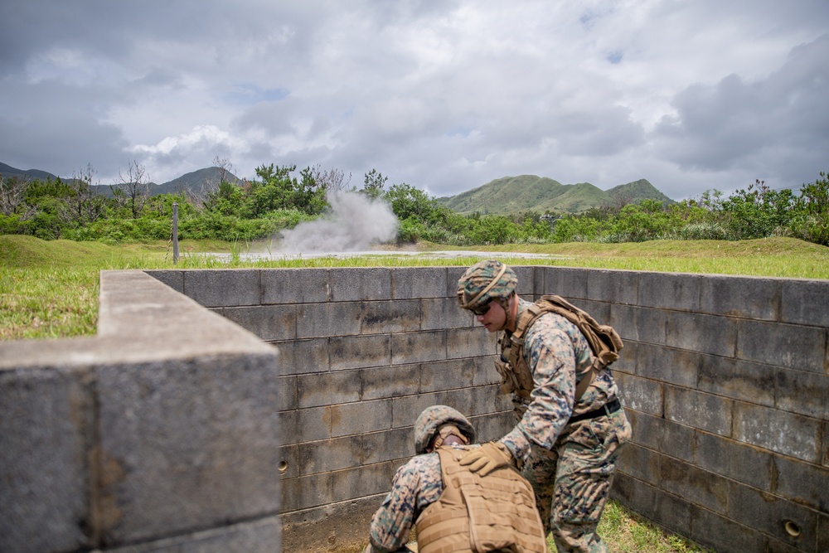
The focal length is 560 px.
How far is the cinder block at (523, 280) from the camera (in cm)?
629.7
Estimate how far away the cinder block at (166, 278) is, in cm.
470.3
